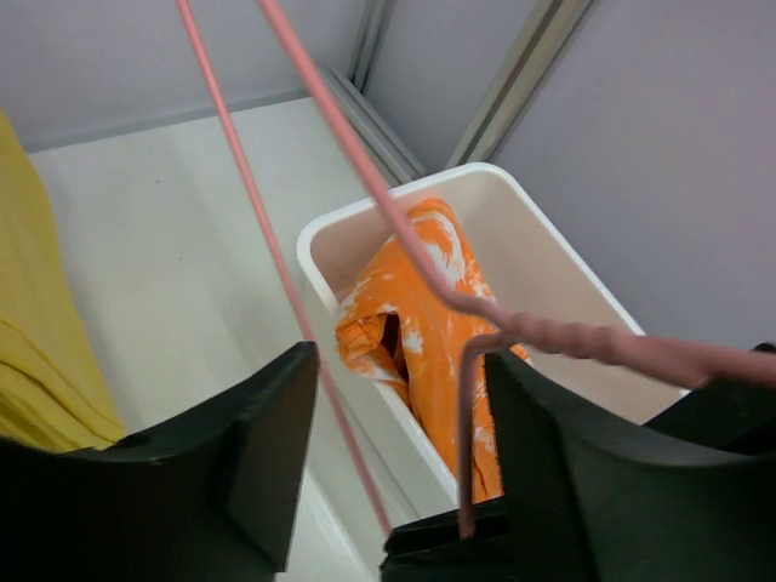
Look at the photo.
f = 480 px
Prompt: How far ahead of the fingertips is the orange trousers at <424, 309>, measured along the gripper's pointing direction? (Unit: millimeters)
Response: 130

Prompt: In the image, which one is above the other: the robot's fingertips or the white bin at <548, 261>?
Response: the white bin at <548, 261>

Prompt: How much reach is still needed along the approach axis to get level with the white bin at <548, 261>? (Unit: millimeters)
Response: 287

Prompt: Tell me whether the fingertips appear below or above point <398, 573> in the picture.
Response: above

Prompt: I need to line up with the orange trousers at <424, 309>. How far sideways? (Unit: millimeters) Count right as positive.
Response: 20

